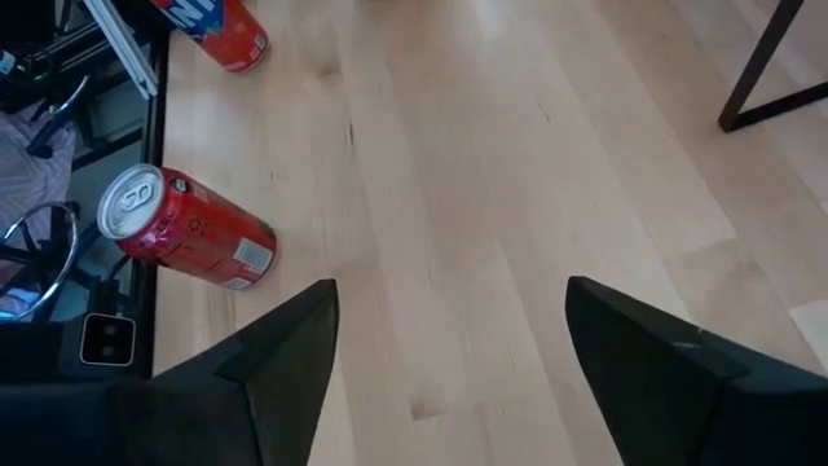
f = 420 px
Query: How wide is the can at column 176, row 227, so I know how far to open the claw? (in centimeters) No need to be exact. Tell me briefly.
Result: Close to 6cm.
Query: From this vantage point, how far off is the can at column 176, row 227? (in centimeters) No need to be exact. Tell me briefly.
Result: Around 27cm.
